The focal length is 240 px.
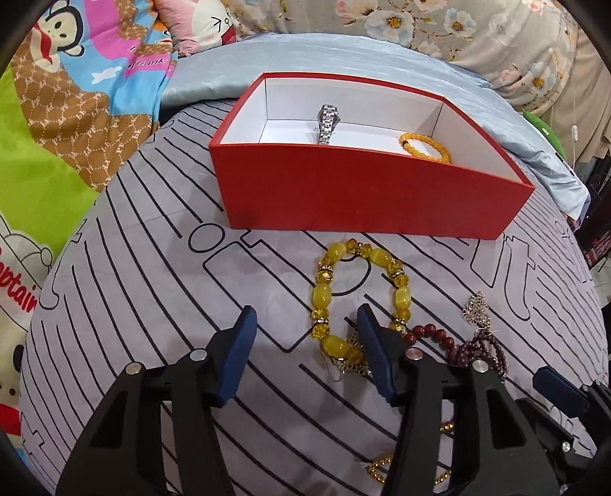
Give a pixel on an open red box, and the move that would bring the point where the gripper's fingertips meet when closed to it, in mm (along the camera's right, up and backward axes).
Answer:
(367, 191), offset (35, 67, 4)

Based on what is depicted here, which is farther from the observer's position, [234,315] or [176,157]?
[176,157]

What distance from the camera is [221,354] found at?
77mm

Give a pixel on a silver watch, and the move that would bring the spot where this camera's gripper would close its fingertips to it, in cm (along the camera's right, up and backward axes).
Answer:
[327,123], offset (2.3, 16.3, -8.6)

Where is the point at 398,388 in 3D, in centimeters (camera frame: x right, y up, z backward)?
(3.0, -4.6, -6.2)

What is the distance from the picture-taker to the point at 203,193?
0.175 meters

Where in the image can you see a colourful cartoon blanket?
(57, 115)

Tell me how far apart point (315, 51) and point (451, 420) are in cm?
72.3

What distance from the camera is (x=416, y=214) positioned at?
0.464 ft

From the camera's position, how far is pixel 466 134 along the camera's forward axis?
190mm

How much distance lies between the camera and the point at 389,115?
0.246 metres

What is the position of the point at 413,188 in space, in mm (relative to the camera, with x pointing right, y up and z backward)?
(62, 34, -122)

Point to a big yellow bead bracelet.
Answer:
[359,298]

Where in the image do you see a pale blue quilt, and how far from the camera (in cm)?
(214,73), 30.6 cm

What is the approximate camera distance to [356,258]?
0.148 meters

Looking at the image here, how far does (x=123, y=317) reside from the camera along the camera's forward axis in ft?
0.364

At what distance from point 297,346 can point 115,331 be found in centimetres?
11.6

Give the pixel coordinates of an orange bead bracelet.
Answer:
(426, 147)

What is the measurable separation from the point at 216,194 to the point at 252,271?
7.8 cm

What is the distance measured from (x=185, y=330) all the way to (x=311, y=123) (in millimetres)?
252

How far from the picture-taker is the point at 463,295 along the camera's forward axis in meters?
0.134

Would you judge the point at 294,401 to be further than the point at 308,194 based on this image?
No
